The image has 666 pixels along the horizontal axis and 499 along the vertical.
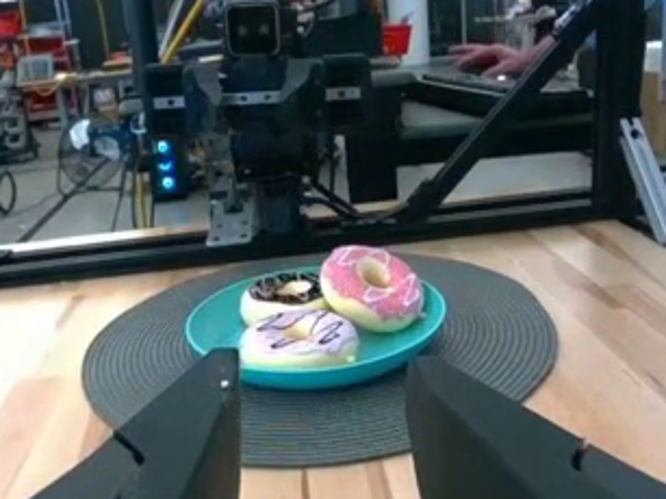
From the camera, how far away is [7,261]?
59.9 cm

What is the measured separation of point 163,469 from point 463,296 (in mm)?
430

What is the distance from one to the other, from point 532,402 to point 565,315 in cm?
9.9

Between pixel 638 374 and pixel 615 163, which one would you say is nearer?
pixel 638 374

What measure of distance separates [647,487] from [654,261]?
482 millimetres

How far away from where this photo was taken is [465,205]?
65.1cm

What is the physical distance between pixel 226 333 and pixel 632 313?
0.25m

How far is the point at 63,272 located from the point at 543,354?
38.7 cm

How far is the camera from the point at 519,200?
64.6 centimetres

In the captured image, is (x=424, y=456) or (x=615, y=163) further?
(x=615, y=163)

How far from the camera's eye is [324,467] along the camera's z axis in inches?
13.08

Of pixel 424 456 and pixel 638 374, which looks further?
pixel 638 374

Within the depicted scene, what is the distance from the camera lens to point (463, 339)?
1.415 ft

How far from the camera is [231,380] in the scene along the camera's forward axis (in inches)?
3.64

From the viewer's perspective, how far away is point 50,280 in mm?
574

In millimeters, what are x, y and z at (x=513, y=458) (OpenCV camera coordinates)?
(19, 22, 75)

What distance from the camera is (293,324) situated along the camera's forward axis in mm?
444

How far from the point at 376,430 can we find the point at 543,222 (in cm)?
32.7

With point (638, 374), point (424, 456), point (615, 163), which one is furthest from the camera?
point (615, 163)

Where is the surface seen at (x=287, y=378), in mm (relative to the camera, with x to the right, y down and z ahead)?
(-27, 73, 394)

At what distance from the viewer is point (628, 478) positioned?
0.07 m

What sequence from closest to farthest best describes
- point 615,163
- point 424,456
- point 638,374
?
point 424,456, point 638,374, point 615,163

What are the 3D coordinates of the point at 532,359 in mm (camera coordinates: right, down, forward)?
(112, 62, 410)
